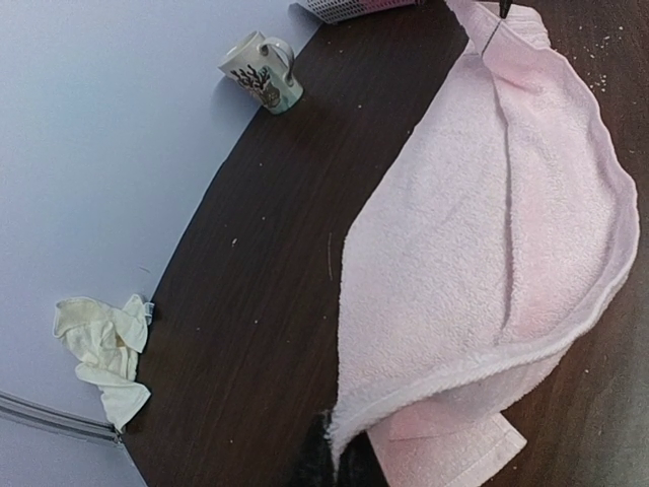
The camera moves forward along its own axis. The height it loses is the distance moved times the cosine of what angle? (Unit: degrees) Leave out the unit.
47
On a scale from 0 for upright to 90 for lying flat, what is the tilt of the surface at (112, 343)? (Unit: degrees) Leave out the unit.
13
